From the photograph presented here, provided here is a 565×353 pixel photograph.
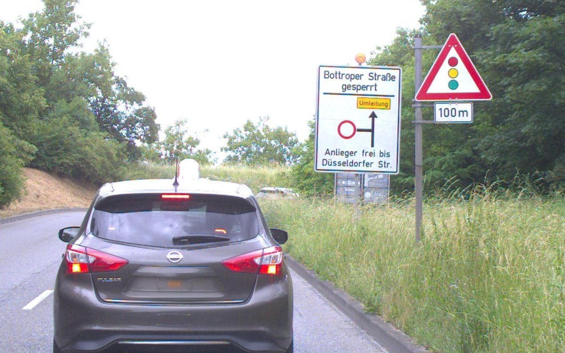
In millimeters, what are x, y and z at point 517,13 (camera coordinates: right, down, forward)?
(5907, -4095, 38402)

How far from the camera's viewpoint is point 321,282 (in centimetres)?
2315

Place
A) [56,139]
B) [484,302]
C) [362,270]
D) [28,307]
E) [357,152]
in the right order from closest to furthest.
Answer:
[484,302]
[28,307]
[362,270]
[357,152]
[56,139]

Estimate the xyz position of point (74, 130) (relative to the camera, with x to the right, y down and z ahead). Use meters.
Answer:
(-10.55, -2.33, 77.51)

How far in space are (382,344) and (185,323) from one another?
424 centimetres

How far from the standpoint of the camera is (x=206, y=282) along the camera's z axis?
10.6m

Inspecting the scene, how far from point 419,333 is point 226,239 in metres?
3.48

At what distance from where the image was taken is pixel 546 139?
3720cm

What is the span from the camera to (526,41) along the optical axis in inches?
1432

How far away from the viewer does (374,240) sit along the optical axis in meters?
21.3

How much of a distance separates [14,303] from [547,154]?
2674 cm

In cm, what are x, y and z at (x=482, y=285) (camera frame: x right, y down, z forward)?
(151, 82, 1148)

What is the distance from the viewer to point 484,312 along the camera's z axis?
36.4 ft

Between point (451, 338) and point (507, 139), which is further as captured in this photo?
point (507, 139)

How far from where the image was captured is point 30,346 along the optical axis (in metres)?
13.9

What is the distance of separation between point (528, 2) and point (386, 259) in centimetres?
2061

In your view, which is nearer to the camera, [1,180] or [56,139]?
[1,180]

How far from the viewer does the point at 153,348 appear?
10.6 m

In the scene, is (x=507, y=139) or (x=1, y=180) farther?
(x=1, y=180)

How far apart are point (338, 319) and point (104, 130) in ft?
207

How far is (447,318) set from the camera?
41.9 feet

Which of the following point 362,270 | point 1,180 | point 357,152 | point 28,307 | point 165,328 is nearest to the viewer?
point 165,328

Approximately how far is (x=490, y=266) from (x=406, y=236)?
5.84 metres
